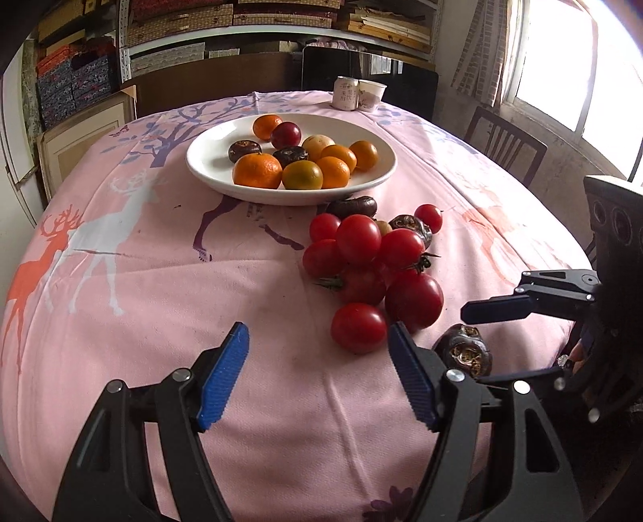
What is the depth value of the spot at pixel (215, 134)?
approximately 11.5 inches

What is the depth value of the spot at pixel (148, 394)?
approximately 2.5 inches

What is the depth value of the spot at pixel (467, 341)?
approximately 4.9 inches

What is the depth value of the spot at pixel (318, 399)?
approximately 4.8 inches

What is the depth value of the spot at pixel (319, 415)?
approximately 4.5 inches

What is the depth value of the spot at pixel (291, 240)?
approximately 8.2 inches

